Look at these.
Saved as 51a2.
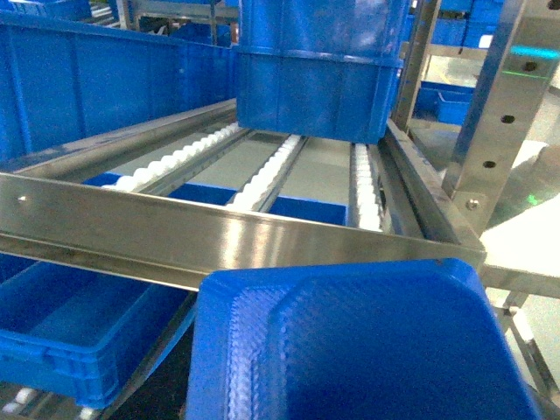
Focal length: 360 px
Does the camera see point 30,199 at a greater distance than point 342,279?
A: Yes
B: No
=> A: Yes
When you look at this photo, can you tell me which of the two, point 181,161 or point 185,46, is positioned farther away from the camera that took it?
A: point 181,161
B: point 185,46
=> B: point 185,46
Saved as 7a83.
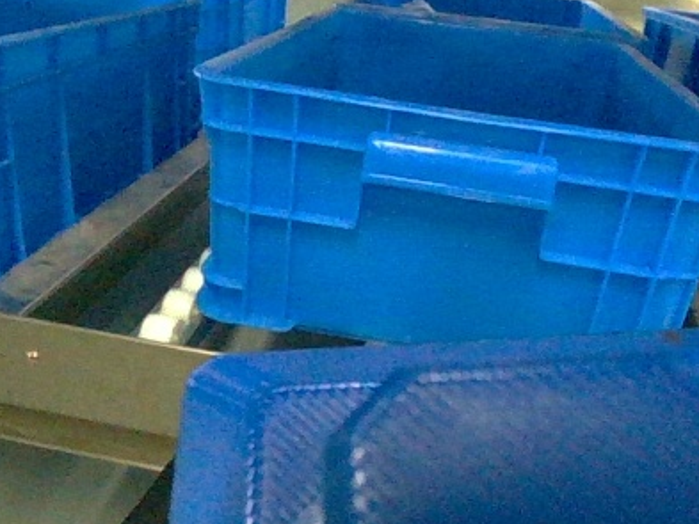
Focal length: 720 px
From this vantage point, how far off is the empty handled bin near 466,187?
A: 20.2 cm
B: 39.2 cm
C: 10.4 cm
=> B: 39.2 cm
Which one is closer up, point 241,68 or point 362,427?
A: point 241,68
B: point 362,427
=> B: point 362,427
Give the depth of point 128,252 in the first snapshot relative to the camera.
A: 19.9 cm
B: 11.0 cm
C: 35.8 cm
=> C: 35.8 cm
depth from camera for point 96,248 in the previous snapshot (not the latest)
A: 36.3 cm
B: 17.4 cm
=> A: 36.3 cm
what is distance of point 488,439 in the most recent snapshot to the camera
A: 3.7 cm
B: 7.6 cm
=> B: 7.6 cm
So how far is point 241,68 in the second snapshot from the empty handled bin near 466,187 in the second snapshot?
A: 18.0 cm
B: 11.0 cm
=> A: 18.0 cm
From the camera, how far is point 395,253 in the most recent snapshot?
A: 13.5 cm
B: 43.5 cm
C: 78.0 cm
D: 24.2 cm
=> B: 43.5 cm
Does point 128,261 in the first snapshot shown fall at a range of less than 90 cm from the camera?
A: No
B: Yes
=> B: Yes
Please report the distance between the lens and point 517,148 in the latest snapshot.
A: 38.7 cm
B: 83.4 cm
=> A: 38.7 cm
